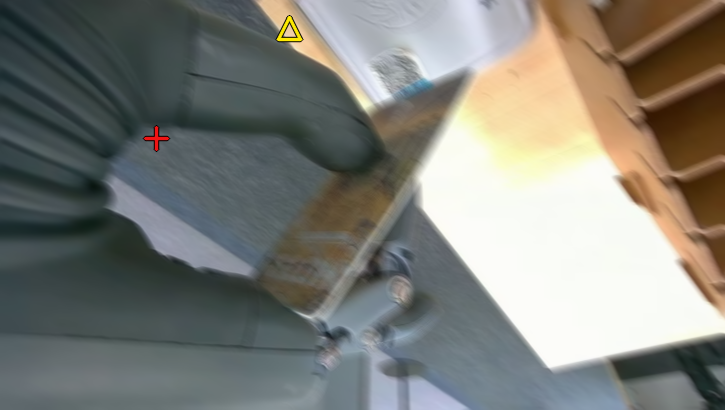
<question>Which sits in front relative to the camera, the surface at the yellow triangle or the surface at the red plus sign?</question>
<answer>The surface at the yellow triangle.</answer>
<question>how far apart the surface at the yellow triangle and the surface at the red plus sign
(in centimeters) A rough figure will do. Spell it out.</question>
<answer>One hundred twenty-one centimetres.</answer>
